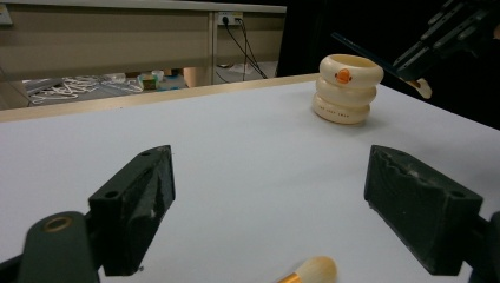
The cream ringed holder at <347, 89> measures 10.1 centimetres across.
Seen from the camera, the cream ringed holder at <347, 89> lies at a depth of 41.2 centimetres.
